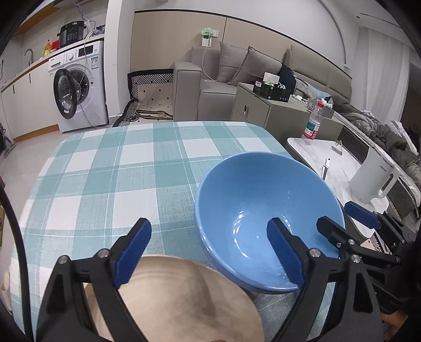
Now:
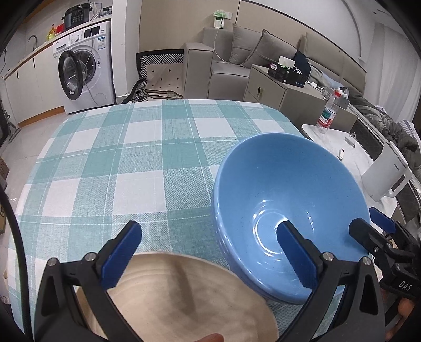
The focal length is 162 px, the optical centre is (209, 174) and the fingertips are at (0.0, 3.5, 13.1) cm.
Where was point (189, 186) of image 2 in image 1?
[179, 202]
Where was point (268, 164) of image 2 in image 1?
[245, 180]
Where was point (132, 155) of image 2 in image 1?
[128, 175]
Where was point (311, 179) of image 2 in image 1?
[287, 190]
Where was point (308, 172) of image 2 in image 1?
[284, 185]
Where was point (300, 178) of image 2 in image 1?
[276, 190]
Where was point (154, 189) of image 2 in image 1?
[148, 205]
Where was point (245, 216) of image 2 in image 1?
[226, 225]
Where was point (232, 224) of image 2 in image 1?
[215, 233]
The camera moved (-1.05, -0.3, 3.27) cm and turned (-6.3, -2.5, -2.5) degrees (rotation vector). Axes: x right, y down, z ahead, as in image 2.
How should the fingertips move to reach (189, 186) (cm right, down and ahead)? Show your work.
In image 1: (179, 202)
Lens distortion: small
Corrected for the turn = (179, 202) rotated by (6.3, 2.5, 2.5) degrees = (186, 183)
Disparity in x = 186 - 189 = -3 px, too small to triangulate
Depth by eye ≈ 23.2 cm
Right of the camera = (x - centre x) · depth / focal length = (189 - 209) · 23.2 / 162 = -2.9 cm
Down from the camera = (y - centre y) · depth / focal length = (186 - 174) · 23.2 / 162 = 1.7 cm
Offset = (right, down, depth) - fingertips = (-2.9, 1.7, 23.2) - (0.0, 3.5, 13.1) = (-2.9, -1.8, 10.1) cm
Between the fingers? no
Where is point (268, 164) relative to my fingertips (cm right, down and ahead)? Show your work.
In image 1: (245, 180)
Lens distortion: too large to triangulate
Depth by eye ≈ 18.0 cm
Right of the camera ≈ 6.9 cm
Down from the camera ≈ -1.2 cm
Offset = (right, down, depth) - fingertips = (6.9, -1.2, 18.0) - (0.0, 3.5, 13.1) = (6.9, -4.7, 4.9) cm
Between the fingers? no
